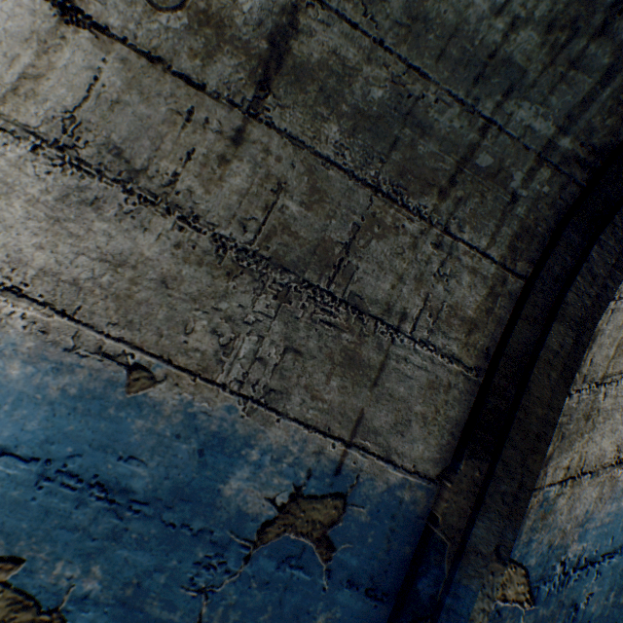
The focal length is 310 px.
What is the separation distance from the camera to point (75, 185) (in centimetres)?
76

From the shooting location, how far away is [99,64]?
2.52ft

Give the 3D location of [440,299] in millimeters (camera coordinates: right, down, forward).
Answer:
(384, -36, 928)

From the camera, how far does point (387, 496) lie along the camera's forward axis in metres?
0.87

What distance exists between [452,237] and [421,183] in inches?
7.2

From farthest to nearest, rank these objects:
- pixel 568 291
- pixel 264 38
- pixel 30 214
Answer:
pixel 568 291 > pixel 264 38 > pixel 30 214

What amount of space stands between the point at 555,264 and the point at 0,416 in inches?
59.2

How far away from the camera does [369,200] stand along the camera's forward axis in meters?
0.89

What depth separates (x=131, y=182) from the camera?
0.78 m

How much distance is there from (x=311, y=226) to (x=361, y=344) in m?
0.36

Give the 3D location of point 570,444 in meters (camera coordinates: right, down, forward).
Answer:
(0.83, 0.43, 1.00)

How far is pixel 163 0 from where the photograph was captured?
0.77 metres

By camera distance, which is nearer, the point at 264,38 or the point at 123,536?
the point at 123,536

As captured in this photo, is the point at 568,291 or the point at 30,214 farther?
the point at 568,291

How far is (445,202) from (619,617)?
144cm

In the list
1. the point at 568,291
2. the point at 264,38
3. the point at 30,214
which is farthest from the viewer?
the point at 568,291

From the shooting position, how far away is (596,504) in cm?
101

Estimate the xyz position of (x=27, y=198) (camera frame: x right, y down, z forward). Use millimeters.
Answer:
(-669, -268, 735)

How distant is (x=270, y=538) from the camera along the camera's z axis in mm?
806

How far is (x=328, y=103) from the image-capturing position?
0.85 metres

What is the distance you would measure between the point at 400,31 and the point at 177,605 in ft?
5.09

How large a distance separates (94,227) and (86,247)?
0.18ft

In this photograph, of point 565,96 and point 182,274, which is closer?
point 182,274
